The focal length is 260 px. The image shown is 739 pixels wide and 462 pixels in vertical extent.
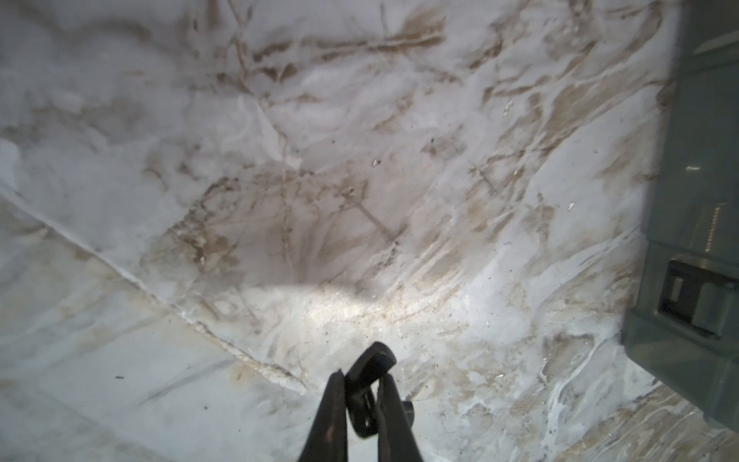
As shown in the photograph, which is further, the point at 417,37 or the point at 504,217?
the point at 504,217

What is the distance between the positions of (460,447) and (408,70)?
8.21 inches

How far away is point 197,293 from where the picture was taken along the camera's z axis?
0.127 metres

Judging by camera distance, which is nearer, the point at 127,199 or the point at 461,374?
the point at 127,199

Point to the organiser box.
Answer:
(699, 200)

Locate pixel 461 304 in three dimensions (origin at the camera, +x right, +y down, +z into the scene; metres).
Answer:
(0.053, 0.032, 0.143)

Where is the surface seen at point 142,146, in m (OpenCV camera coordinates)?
(-0.093, -0.038, 0.109)

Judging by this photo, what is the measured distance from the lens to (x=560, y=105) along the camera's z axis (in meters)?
0.120

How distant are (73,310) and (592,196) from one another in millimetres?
262

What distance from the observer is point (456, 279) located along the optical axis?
0.139 meters

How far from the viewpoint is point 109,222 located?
115mm

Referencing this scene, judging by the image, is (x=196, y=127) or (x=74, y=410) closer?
(x=196, y=127)

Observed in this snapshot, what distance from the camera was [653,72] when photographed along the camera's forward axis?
12.0 centimetres

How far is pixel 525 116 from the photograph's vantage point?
0.393 ft

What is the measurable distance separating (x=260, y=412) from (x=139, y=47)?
17.0 centimetres

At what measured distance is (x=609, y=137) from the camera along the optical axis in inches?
4.95

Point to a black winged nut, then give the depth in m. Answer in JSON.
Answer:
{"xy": [373, 362], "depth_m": 0.087}

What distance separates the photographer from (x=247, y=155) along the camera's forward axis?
113 mm

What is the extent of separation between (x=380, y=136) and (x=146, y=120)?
97mm
